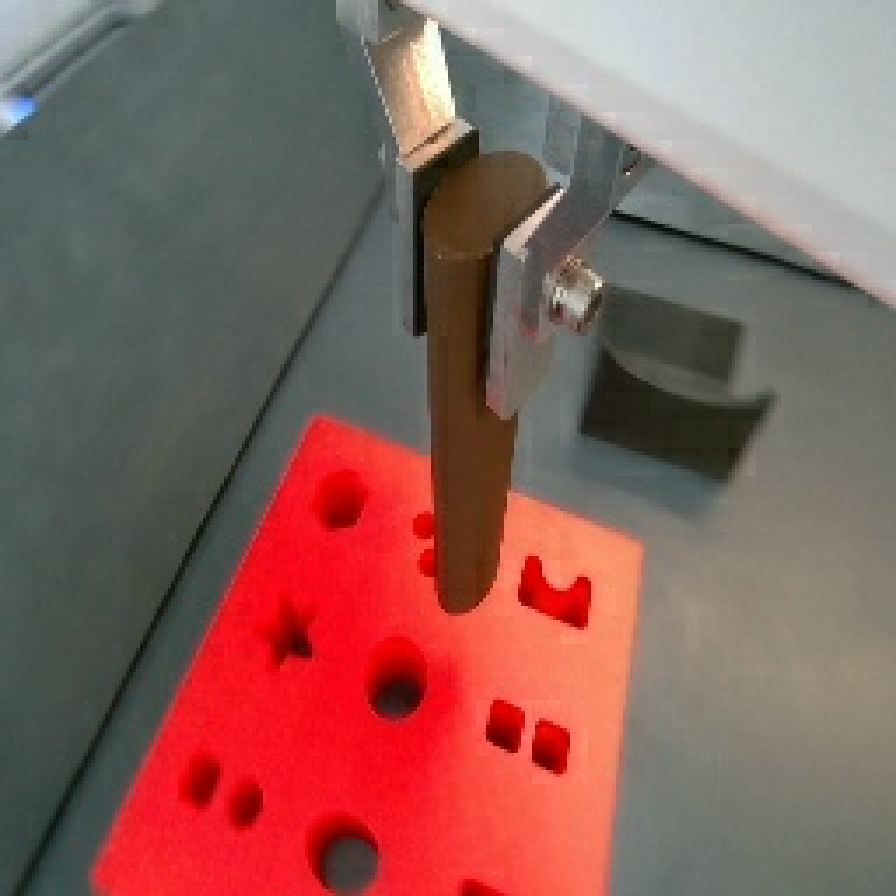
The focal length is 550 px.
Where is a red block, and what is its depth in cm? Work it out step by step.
Position in the image: (288, 736)
Endpoints: (199, 655), (623, 700)
Size in the image = sqrt((623 - 199)^2 + (700 - 655)^2) = 426 px
True size: about 23.6 cm
Distance from the camera = focal length * true size / size in the image = 550 * 23.6 / 426 = 30.5 cm
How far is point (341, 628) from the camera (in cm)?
31.5
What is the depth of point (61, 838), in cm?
30.7
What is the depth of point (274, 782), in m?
0.277
